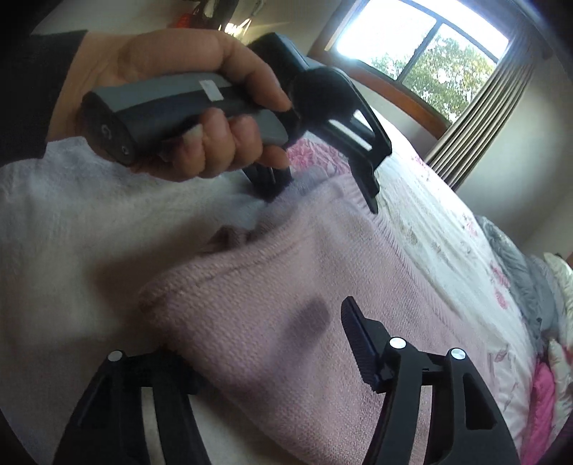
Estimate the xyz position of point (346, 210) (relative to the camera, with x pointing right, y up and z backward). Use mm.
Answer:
(61, 34, -217)

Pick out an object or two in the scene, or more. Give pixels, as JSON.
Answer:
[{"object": "window", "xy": [429, 50]}, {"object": "pink knit garment", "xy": [286, 304]}]

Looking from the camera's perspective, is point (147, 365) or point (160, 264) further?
point (160, 264)

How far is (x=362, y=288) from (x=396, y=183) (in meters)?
0.291

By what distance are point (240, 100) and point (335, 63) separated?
214.3 centimetres

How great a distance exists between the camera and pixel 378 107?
1.510 meters

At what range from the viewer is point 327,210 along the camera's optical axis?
195 mm

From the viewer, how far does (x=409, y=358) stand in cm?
6.7

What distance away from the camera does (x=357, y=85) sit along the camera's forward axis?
149.4 centimetres

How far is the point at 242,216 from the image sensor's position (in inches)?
6.50

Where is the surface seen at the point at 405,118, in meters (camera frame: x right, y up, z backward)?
(1.001, 1.060, -1.432)

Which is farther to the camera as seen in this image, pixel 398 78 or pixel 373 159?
pixel 398 78

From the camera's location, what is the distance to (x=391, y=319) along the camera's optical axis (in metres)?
0.179

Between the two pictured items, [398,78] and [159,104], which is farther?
[398,78]

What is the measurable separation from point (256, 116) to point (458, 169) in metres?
1.838

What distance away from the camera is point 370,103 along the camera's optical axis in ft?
4.996

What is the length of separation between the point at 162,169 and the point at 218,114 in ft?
0.119

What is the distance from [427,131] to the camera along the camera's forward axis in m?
1.379
